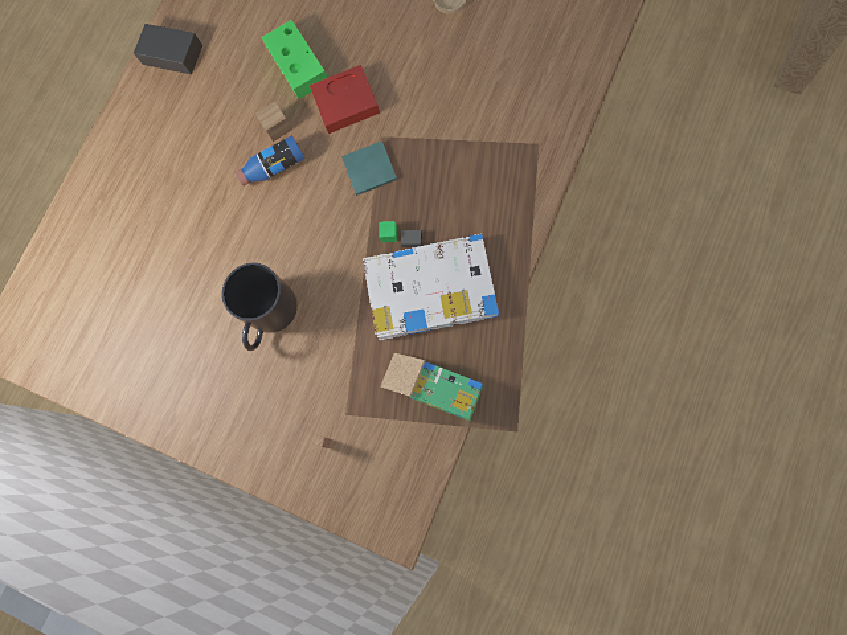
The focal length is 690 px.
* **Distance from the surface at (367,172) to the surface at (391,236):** 0.140 meters
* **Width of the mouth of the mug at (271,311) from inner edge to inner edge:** 0.090 meters
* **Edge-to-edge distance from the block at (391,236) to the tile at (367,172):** 0.076 meters
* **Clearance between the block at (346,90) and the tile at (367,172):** 0.058 meters
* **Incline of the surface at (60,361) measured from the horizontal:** 0°
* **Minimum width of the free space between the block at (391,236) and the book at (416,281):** 0.026 meters
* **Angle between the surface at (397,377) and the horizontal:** 42°
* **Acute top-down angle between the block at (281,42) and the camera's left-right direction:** 59°
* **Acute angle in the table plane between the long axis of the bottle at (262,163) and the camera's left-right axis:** 28°
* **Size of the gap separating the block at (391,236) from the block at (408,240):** 0.008 meters
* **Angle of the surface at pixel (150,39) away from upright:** 90°
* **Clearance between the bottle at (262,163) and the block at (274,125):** 0.026 meters
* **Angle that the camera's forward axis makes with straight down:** 14°
